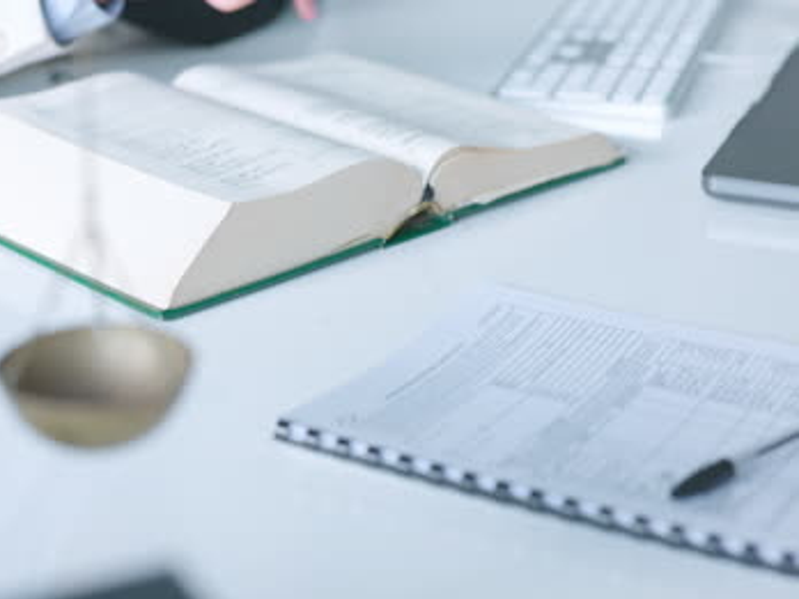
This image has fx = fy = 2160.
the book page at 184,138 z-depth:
118.9 centimeters
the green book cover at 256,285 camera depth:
112.4 centimeters
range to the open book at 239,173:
113.8 centimeters
